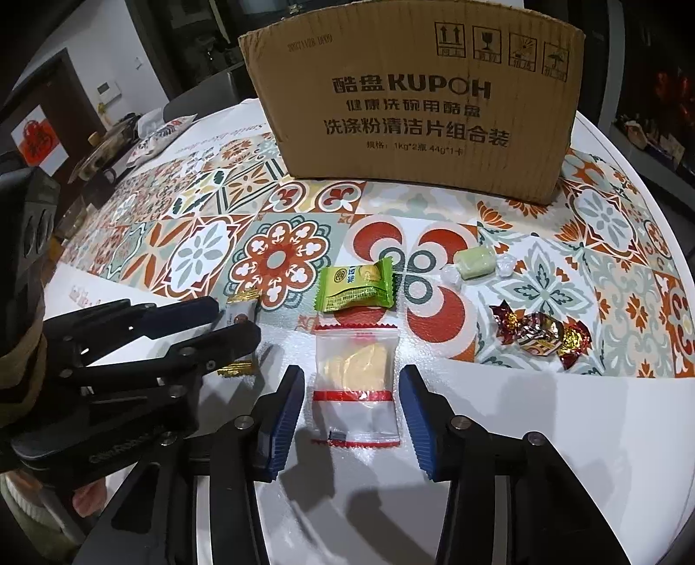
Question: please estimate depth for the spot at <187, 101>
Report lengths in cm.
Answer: 62.3

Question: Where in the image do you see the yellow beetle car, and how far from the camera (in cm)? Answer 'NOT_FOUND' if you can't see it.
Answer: NOT_FOUND

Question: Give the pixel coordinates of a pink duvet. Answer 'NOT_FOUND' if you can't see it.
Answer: NOT_FOUND

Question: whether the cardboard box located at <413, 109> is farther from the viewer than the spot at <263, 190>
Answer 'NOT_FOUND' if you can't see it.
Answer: no

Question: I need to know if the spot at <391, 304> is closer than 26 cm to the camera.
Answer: yes

